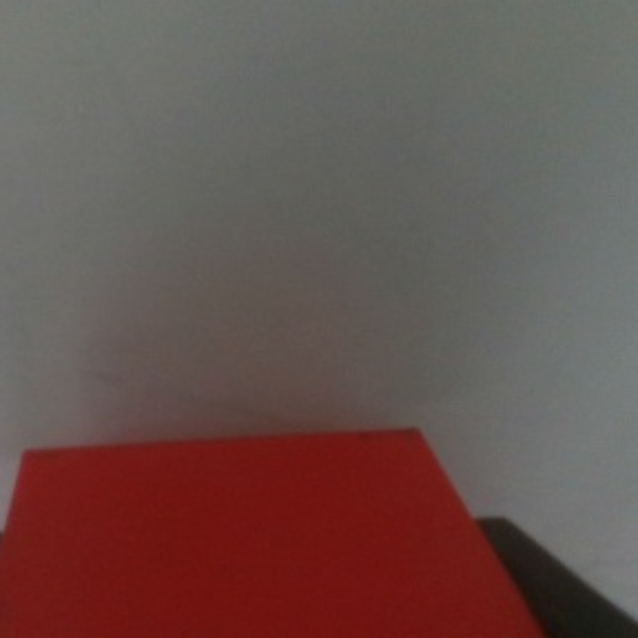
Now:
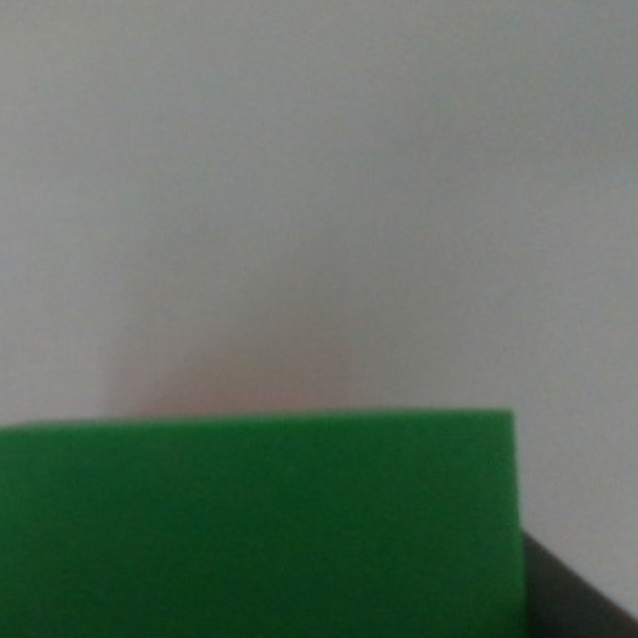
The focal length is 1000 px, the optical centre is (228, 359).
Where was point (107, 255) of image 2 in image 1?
[164, 103]
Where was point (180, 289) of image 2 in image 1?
[285, 143]
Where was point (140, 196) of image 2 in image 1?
out of view
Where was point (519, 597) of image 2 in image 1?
on the gripper
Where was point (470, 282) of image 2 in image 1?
out of view
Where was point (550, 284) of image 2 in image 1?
out of view
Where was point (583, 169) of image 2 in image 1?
out of view
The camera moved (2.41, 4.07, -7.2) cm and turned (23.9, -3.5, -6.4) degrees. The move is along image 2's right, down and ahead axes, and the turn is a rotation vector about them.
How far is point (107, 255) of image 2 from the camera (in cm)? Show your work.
Same point in image 1: (164, 103)
Lens distortion: small
Without the rotation = (164, 103) rotated by (-23.9, 3.5, 6.4) degrees = (232, 524)
Parallax in y = 524 − 255 = 269 px
Pixels from centre = 524 − 359 = 165 px
Depth = (focal length × move down − pixels from centre × move ahead) ÷ parallax = (1000 × 4.07 − 165 × (-7.2)) ÷ 269 = (4070 − (-1188)) ÷ 269 = 5258 ÷ 269 = 19.5 cm
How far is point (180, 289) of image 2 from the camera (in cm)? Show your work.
Same point in image 1: (285, 143)
Lens distortion: small
Without the rotation = (285, 143) rotated by (-23.9, 3.5, 6.4) degrees = (348, 577)
Parallax in y = 577 − 289 = 288 px
Pixels from centre = 577 − 359 = 218 px
Depth = (focal length × move down − pixels from centre × move ahead) ÷ parallax = (1000 × 4.07 − 218 × (-7.2)) ÷ 288 = (4070 − (-1569.6)) ÷ 288 = 5639.6 ÷ 288 = 19.6 cm
